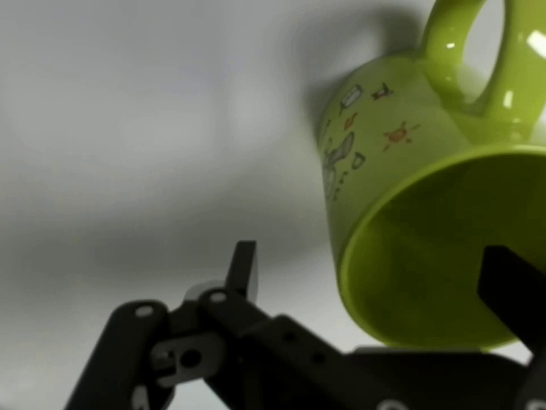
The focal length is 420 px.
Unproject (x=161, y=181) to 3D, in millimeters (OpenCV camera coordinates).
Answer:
(-59, -12, 227)

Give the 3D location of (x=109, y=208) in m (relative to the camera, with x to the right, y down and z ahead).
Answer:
(-0.091, 0.002, 0.238)

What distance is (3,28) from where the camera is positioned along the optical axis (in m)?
0.185

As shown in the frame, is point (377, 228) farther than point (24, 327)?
No

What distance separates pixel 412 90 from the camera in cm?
13.9

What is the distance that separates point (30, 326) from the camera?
0.296 metres

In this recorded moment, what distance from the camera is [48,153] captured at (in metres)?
0.219

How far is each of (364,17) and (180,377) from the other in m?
0.155

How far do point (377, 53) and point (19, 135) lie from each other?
7.00 inches

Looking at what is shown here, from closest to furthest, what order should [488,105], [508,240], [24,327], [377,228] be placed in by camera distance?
[488,105], [508,240], [377,228], [24,327]

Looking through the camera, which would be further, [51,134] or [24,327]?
[24,327]

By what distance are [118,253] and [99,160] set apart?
64 millimetres

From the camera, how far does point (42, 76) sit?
197 mm

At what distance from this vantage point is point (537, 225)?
0.142 meters

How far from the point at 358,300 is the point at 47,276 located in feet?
0.702

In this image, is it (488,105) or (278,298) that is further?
(278,298)

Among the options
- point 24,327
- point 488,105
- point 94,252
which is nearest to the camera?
point 488,105

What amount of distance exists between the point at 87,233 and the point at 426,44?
0.206 metres

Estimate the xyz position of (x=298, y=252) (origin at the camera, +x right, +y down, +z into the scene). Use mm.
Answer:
(16, 29, 253)

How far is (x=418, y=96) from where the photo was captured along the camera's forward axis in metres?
0.133

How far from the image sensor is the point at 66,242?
0.253 meters

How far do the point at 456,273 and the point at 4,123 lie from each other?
8.65 inches

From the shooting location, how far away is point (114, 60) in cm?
19.1
